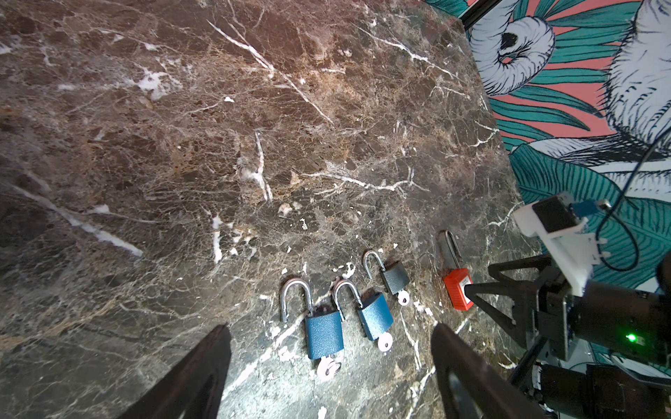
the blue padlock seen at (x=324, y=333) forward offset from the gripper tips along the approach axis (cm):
9.0
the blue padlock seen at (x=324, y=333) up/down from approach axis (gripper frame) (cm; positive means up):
-12.2
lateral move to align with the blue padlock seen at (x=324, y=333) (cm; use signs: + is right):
-0.2
